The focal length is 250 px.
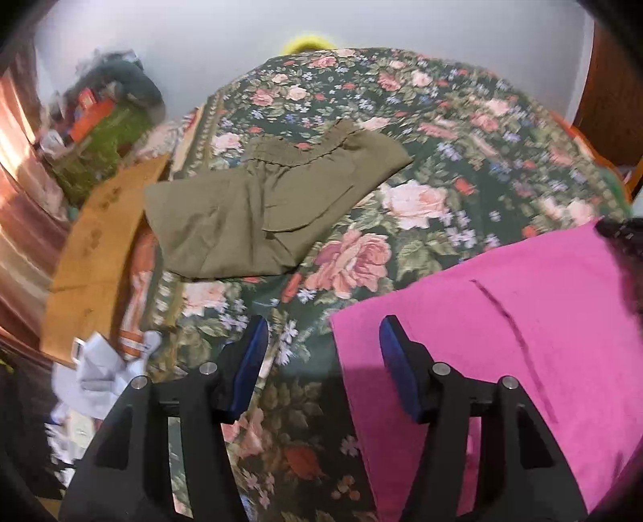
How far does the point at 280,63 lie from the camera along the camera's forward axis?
0.445 meters

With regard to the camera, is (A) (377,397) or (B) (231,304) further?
(B) (231,304)

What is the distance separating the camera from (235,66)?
0.949 metres

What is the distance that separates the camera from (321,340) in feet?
0.450

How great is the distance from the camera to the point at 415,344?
0.088m

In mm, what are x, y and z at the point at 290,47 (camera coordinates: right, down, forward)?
(-162, -1063, 898)

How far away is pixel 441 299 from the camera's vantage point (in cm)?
12.9

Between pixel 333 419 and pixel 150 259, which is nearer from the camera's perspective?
pixel 333 419

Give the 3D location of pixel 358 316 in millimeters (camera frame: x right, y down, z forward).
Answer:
(18, 30, 126)

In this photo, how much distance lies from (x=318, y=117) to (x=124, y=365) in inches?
21.11

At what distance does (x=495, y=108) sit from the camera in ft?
1.034

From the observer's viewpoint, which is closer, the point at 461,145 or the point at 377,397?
the point at 377,397

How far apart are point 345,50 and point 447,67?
0.251 m

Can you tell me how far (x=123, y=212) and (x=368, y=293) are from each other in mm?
517

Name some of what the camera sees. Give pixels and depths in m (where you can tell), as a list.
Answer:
- brown cardboard sheet (97, 257)
- floral bedspread (362, 225): 0.189 m

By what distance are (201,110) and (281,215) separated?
41.8 centimetres

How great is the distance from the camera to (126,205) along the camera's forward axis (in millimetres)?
397

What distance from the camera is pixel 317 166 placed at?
307mm
